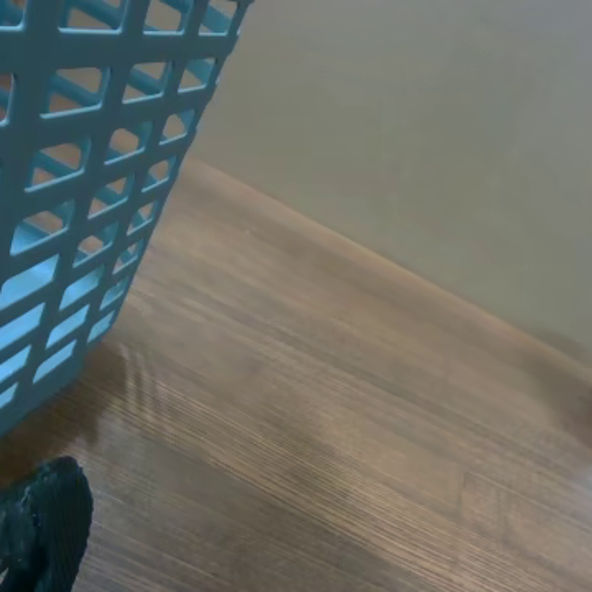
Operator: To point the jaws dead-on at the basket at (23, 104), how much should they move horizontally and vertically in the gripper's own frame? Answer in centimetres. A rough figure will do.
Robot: Left by 8cm, up by 6cm.
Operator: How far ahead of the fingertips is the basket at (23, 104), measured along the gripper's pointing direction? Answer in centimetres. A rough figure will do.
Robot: ~7cm.
